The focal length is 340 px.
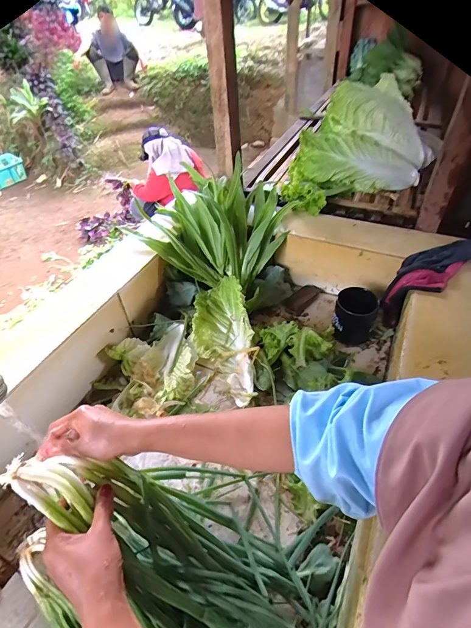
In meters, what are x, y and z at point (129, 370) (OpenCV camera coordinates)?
(-0.204, 0.109, 0.657)

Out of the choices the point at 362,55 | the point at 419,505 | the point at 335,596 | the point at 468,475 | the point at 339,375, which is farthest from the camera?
the point at 362,55

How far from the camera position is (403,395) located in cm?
31.4

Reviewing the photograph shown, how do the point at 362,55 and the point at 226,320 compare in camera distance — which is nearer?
the point at 226,320

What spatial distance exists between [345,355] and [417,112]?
852mm

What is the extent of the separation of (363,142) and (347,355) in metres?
0.46

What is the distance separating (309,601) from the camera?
0.40 metres

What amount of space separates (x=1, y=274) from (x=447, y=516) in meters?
2.50

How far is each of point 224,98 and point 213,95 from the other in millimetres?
28

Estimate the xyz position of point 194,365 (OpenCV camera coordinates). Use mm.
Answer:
(-81, 101, 666)

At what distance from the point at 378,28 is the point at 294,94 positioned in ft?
3.74

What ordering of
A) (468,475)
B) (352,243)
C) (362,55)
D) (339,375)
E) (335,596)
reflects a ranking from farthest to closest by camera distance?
(362,55)
(352,243)
(339,375)
(335,596)
(468,475)

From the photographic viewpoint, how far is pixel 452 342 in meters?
0.51

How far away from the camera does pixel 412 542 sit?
25.3 centimetres

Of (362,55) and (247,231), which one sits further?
(362,55)

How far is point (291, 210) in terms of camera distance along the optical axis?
760 mm

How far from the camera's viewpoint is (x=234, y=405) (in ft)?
1.99

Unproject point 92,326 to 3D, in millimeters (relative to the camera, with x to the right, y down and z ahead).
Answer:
(-256, 22, 611)

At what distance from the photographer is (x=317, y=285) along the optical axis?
795 mm

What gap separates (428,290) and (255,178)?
1.791 ft

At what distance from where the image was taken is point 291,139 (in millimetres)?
1029

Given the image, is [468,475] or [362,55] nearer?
[468,475]

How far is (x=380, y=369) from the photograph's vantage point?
64.3cm
